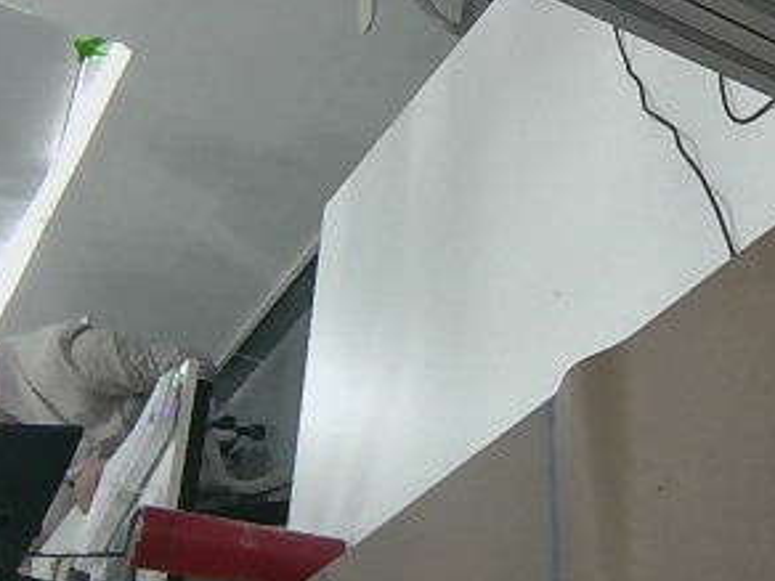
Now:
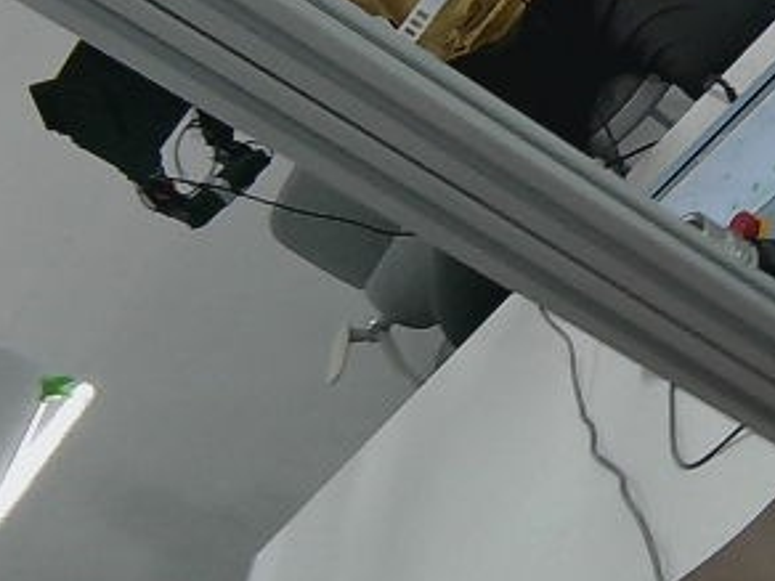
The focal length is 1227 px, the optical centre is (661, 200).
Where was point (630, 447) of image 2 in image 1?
[679, 101]
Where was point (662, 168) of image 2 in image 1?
out of view
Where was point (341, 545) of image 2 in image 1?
[408, 197]
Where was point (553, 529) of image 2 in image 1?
[614, 182]
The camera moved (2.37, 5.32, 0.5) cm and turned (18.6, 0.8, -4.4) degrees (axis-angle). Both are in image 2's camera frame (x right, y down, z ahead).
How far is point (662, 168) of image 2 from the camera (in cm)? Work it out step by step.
In image 1: out of view, so can't triangulate
Depth ~ 127.2 cm
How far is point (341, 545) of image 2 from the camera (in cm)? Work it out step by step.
In image 1: (408, 197)
Lens distortion: small
With the camera's turn undone = (408, 197) rotated by (-18.6, -0.8, 4.4) degrees = (362, 588)
Disparity in y = 588 - 545 = 43 px
Pixels from centre = 588 - 200 = 388 px
Depth = (focal length * move down - pixels from centre * move ahead) / disparity = (1227 * 5.32 - 388 * 0.5) / 43 = (6527.64 - 194) / 43 = 6333.64 / 43 = 147.3 cm
